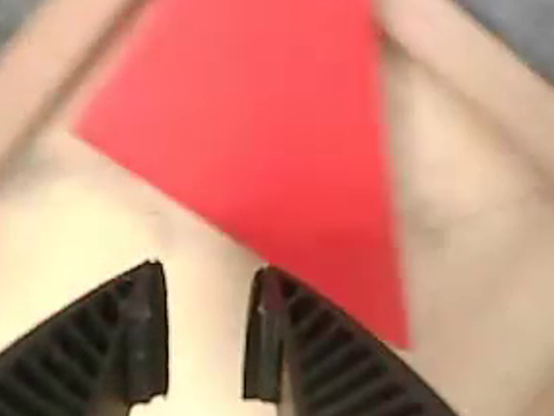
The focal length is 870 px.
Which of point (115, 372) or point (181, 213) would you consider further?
point (181, 213)

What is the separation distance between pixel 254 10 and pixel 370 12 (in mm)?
20

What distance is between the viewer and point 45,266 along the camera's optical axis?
0.15 m

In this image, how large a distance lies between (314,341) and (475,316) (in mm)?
58

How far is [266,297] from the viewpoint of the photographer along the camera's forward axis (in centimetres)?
12.1

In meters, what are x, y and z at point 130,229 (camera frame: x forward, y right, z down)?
(0.152, -0.026, 0.004)

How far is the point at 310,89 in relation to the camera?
0.15 meters

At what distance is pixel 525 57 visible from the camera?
0.16m

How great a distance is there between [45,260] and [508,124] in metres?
0.08

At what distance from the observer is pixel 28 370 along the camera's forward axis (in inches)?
4.07

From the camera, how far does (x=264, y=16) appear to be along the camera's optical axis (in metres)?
0.14

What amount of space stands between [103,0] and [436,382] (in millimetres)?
91

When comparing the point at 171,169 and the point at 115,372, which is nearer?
the point at 115,372

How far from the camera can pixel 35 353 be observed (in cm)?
10.6

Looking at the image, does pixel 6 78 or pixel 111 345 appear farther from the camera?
pixel 6 78

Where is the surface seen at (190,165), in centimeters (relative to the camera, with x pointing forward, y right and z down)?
(14.5, -1.4, -0.7)

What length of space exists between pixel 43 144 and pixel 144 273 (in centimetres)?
3.9

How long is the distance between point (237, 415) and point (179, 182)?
44 millimetres

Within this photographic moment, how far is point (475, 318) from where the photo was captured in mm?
163

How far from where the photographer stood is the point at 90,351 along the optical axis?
0.356 ft

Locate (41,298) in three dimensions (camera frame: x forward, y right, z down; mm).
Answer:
(151, -41, 16)
